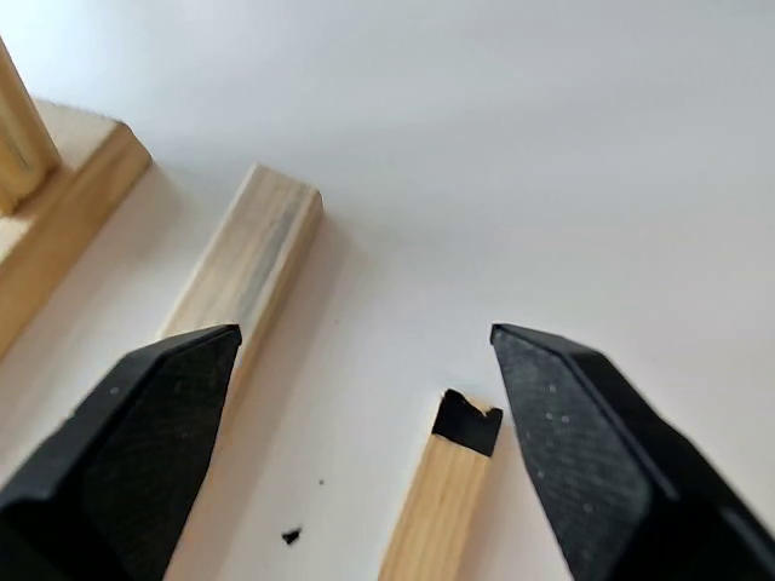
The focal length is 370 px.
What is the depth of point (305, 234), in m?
0.178
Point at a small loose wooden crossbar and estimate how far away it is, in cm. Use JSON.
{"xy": [442, 496], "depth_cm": 13.8}
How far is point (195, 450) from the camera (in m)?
0.078
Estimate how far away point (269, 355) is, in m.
0.160
